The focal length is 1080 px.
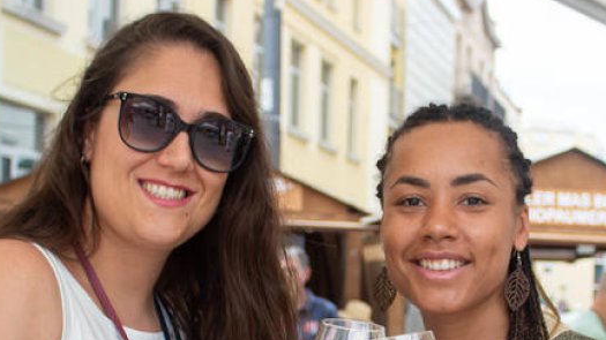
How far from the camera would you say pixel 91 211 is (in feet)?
5.72

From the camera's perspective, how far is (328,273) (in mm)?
10116

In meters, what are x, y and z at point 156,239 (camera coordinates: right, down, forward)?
(-0.22, 0.10, 1.62)

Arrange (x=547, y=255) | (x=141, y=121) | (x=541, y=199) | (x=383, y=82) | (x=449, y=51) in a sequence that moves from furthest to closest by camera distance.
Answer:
(x=449, y=51)
(x=383, y=82)
(x=547, y=255)
(x=541, y=199)
(x=141, y=121)

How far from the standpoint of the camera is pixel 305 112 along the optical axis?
24.5 meters

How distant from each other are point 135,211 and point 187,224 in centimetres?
8

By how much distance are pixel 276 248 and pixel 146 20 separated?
474 millimetres

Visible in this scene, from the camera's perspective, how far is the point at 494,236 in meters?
1.74

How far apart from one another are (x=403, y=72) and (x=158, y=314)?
107 feet

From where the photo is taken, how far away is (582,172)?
796cm

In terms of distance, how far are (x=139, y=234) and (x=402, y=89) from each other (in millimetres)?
32399

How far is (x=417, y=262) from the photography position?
5.68ft

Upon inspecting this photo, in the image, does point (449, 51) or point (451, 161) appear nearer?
point (451, 161)

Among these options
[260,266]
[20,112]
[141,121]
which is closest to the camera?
[141,121]

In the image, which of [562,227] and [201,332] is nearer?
[201,332]

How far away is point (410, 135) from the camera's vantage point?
1.84 meters

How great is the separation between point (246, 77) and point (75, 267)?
0.42 meters

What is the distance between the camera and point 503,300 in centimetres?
182

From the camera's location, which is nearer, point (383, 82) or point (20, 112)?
point (20, 112)

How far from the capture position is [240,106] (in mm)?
1786

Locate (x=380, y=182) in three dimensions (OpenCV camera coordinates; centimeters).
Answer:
(14, 2, 195)

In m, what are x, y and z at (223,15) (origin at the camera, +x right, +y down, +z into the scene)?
(-1.50, -2.94, 21.10)

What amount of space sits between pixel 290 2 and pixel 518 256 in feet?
69.0
